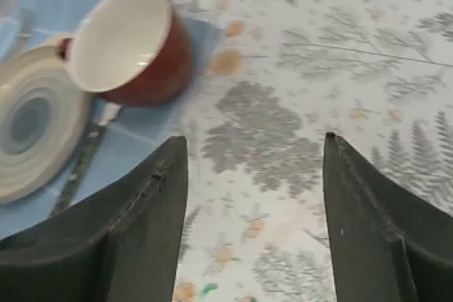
Input: Given a 3.1 in finger opening, is the red-brown cup too wide? Answer in JSON.
Output: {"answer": true}
Input: To get the red-brown cup to the horizontal middle of the wrist-camera image, which way does it need to be moved sideways? Answer in JSON.
Output: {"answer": "right"}
